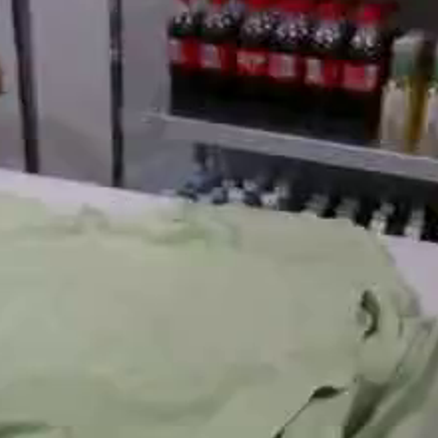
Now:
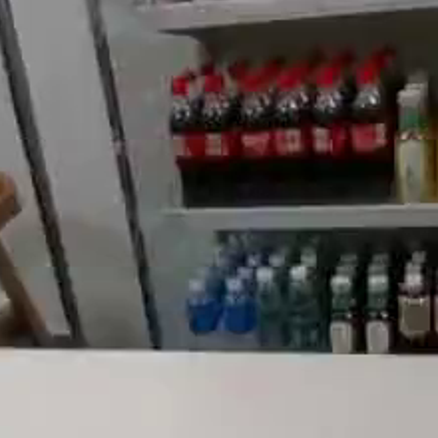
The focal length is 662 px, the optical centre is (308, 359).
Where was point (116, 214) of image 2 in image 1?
[100, 121]
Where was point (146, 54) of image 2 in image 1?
out of view
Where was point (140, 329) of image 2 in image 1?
hidden
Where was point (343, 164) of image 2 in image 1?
[330, 99]
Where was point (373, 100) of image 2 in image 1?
[369, 42]
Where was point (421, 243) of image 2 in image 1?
[390, 196]
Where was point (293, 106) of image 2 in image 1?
[292, 33]
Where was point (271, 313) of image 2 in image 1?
hidden
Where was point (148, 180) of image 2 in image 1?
[137, 93]
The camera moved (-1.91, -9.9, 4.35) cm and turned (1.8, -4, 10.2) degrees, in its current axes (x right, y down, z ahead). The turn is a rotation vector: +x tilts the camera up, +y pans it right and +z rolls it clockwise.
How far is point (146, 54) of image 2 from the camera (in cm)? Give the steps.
Match in image 1: out of view, so can't triangulate
Depth ≈ 173.6 cm
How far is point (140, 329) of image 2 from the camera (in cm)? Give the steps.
Match in image 1: hidden, so can't triangulate
Depth ≈ 214.9 cm
